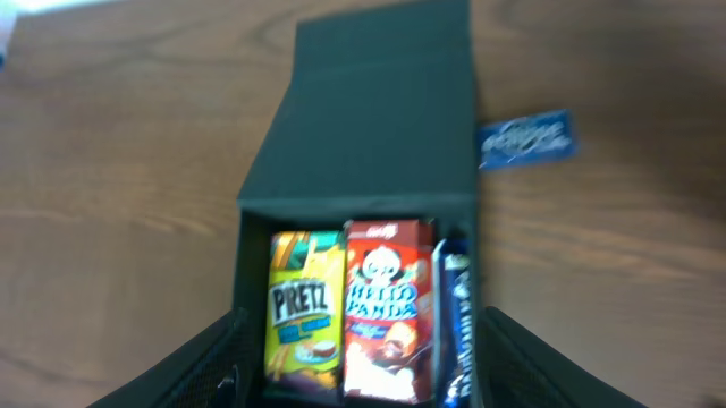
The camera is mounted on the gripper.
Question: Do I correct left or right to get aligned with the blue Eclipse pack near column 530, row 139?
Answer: right

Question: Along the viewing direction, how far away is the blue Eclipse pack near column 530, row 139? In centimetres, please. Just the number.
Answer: 31.1

